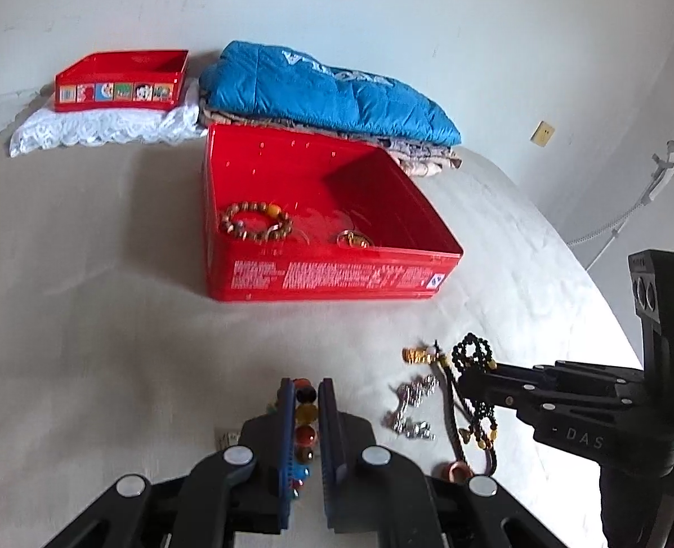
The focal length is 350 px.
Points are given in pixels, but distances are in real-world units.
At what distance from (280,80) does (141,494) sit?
0.57 meters

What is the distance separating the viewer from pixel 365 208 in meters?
0.47

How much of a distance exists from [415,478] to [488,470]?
25.1cm

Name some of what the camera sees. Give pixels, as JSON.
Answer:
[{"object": "plain white wall", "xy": [304, 3]}]

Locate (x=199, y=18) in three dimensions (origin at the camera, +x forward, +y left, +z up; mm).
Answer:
(555, 277, 565)

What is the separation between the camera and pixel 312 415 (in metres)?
0.12

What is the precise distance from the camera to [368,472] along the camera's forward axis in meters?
0.07

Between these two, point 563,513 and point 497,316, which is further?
point 497,316

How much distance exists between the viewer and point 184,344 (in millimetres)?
242

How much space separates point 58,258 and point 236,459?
29.9cm

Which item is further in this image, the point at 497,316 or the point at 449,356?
the point at 497,316

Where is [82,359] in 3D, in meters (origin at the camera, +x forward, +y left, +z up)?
(0.198, 0.186, -0.059)

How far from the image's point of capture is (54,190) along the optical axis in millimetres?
303

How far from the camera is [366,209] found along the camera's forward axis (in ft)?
1.55

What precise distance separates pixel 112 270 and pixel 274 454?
26.6cm

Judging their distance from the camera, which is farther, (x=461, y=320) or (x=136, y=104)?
(x=136, y=104)

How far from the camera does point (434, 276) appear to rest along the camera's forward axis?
1.163ft

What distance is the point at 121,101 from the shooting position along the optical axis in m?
0.43
